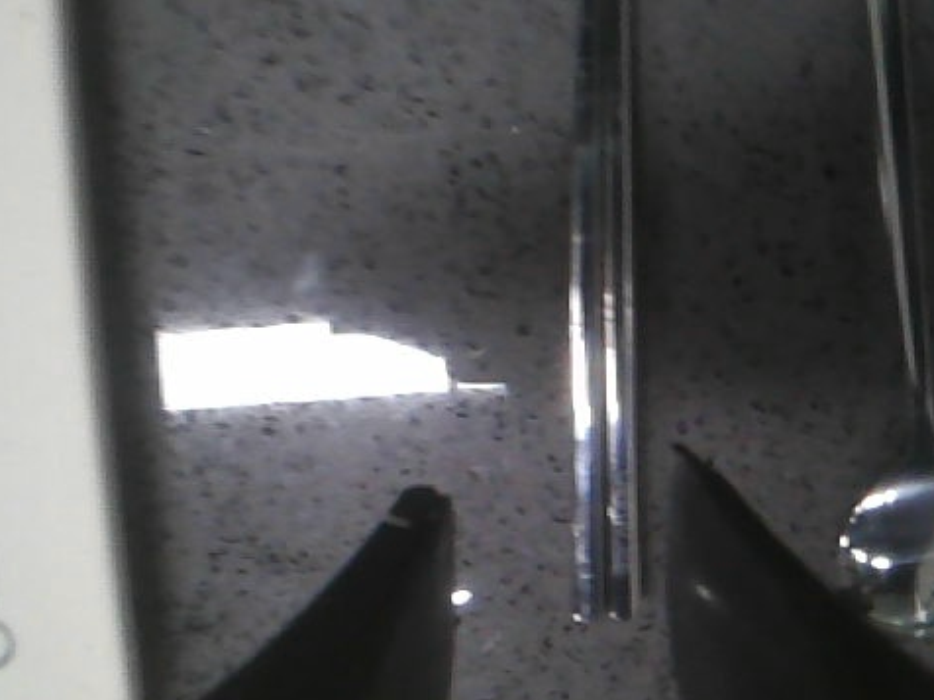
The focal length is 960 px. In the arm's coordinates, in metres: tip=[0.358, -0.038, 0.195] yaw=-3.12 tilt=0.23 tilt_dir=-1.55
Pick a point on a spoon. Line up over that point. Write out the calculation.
Spoon: at (931, 536)
Spot straight below the gripper: (567, 399)
Error right in the picture ≈ 0.073 m
Error up in the picture ≈ -0.031 m
Picture right, in the arm's axes = (cos(yaw), sin(yaw)) = (cos(-3.12), sin(-3.12)) = (-1.000, -0.022)
Picture up, in the arm's axes = (-sin(yaw), cos(yaw)) = (0.022, -1.000)
Move = error right * picture right + error up * picture up = 0.073 * (-1.000, -0.022) + (-0.031) * (0.022, -1.000) = (-0.074, 0.029) m
Target = tip + move = (0.358, -0.038) + (-0.074, 0.029) = (0.284, -0.009) m
Length of the move = sqrt((-0.074)^2 + 0.029^2) = 0.079 m
Lined up before moving (within 0.02 m)? 0.079 >= 0.02, so no
